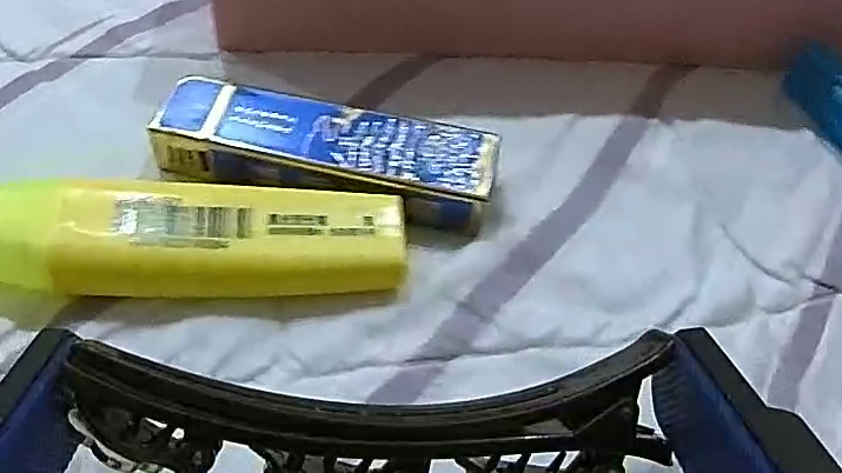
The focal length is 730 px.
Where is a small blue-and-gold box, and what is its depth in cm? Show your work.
Pixel: (327, 152)
Edge pixels: (153, 119), (493, 187)
Span in the image = sqrt((493 - 153)**2 + (187 - 119)**2) = 347 px
Real span ~ 7.9 cm
Depth = focal length * real span / span in the image = 730 * 7.9 / 347 = 16.6 cm
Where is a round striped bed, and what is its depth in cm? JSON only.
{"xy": [621, 299], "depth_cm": 14.8}
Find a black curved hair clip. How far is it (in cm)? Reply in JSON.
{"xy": [363, 419], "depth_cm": 9.4}
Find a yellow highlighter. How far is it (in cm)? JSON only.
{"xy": [197, 235], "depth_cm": 14.1}
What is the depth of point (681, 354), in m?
0.100
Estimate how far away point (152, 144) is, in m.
0.165
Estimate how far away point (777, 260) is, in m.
0.156
